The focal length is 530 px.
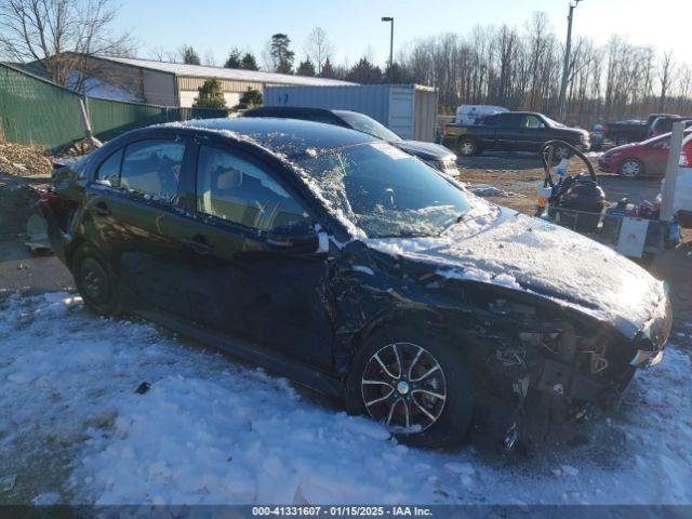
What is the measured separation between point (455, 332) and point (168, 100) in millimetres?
32924

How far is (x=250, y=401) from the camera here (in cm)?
322

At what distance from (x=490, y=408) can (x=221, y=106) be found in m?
29.1

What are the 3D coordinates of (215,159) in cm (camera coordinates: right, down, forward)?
(-87, -67, 356)

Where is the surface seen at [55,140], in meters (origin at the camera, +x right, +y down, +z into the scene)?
(-8.15, -3.36, 14.97)

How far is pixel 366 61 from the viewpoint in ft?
235

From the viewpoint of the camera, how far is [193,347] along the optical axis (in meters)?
4.02

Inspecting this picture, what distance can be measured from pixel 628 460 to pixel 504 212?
76.2 inches

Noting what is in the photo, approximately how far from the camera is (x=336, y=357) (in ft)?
9.93

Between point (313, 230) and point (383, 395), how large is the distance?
99cm

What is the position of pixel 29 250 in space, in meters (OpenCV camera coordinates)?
(-3.90, -0.11, 6.57)

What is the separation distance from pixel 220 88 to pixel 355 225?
2958 cm

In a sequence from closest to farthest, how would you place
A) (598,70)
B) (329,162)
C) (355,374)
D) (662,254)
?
1. (355,374)
2. (329,162)
3. (662,254)
4. (598,70)

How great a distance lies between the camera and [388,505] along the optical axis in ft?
7.94

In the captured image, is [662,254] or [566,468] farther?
[662,254]

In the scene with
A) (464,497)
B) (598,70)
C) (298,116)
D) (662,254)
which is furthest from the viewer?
(598,70)

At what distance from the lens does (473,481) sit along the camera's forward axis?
103 inches

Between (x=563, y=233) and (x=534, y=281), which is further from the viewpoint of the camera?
(x=563, y=233)

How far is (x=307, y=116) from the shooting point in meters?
12.1

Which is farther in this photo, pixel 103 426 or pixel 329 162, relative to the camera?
pixel 329 162

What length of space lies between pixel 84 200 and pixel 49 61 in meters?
20.9

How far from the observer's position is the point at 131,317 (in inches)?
177

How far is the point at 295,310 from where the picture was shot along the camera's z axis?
123 inches
